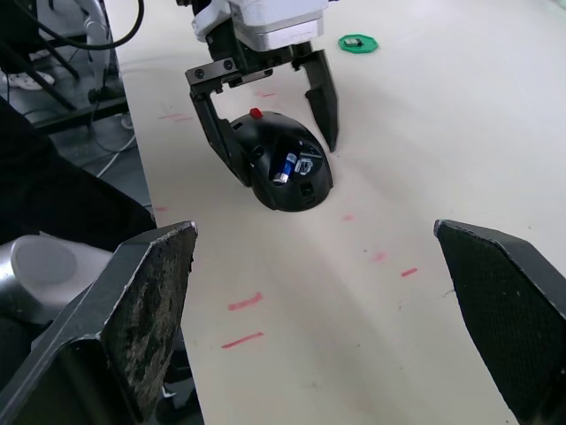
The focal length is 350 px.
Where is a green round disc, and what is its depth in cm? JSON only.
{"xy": [355, 43], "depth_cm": 41.5}
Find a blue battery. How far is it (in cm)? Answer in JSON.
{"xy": [281, 177], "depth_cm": 23.6}
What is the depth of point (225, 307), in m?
0.194
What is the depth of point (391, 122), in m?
0.310
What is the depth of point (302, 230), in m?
0.231
